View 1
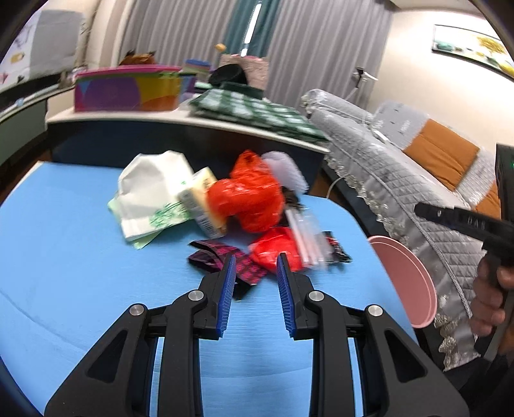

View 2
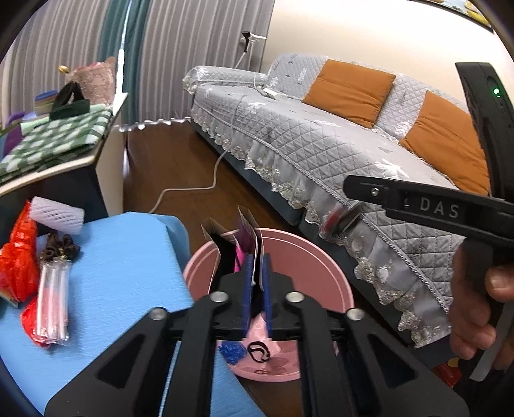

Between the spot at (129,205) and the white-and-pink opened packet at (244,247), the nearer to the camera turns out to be the white-and-pink opened packet at (244,247).
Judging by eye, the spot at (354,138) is 50.5 cm from the camera.
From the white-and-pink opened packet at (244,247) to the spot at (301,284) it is 27.3 cm.
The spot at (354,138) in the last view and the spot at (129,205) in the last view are 86.9 cm apart.
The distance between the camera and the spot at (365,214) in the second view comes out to 43.5 cm.
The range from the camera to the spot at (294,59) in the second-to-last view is 162.4 cm.
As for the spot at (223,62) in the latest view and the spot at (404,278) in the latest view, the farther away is the spot at (223,62) in the latest view.
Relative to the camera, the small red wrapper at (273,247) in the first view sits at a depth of 21.9 cm.
